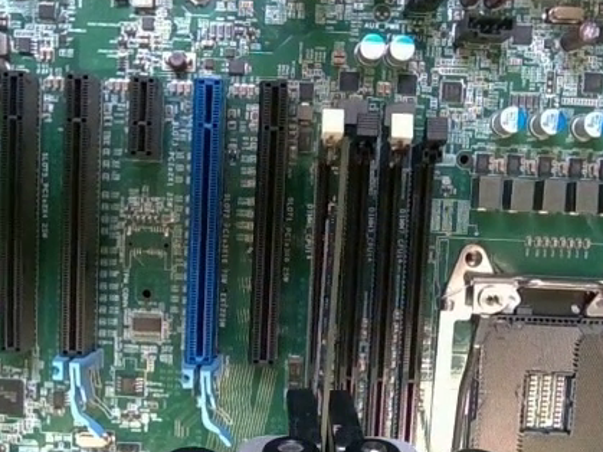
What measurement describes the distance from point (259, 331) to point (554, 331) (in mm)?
98

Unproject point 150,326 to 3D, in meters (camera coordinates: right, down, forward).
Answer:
(-0.051, 0.034, 0.187)

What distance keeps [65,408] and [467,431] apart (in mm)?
136

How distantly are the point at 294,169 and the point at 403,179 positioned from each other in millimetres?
35

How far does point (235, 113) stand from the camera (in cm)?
18.6

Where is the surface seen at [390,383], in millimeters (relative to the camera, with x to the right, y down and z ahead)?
(30, 52, 188)

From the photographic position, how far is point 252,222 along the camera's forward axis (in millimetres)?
187

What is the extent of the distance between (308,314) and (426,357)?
0.138ft

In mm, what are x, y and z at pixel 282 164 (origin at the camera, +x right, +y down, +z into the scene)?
(-6, -19, 182)

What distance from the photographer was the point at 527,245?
7.49 inches

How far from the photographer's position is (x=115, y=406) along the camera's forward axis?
0.188 m

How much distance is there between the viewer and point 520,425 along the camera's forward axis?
0.191 meters

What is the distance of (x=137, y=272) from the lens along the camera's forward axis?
0.187 metres

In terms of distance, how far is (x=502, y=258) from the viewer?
0.623 feet

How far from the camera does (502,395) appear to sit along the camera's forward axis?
190 mm

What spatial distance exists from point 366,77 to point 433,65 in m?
0.022

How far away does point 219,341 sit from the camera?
0.188m
